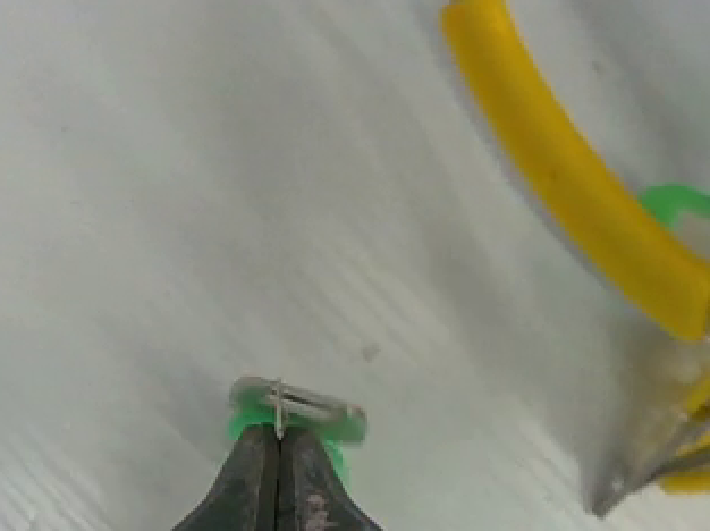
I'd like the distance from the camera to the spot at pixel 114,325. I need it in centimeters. 18.4 cm
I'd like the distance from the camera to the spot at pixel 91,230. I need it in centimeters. 18.6 cm
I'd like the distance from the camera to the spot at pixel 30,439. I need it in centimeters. 17.9 cm
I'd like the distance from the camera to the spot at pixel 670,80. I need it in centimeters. 21.4 cm
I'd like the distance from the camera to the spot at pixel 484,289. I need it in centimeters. 20.0 cm
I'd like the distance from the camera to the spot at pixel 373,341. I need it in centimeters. 19.4 cm
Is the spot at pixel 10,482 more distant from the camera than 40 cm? No
